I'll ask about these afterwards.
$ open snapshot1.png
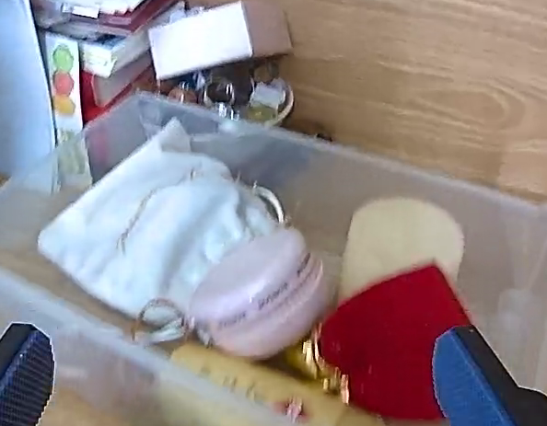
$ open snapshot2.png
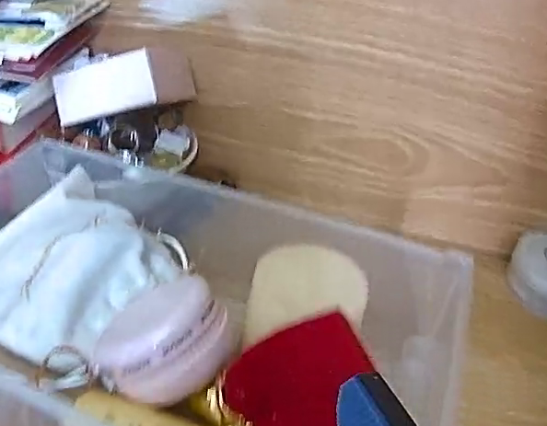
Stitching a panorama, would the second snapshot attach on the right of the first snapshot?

Yes.

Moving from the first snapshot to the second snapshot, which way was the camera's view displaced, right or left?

Right.

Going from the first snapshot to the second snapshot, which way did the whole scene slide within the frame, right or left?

Left.

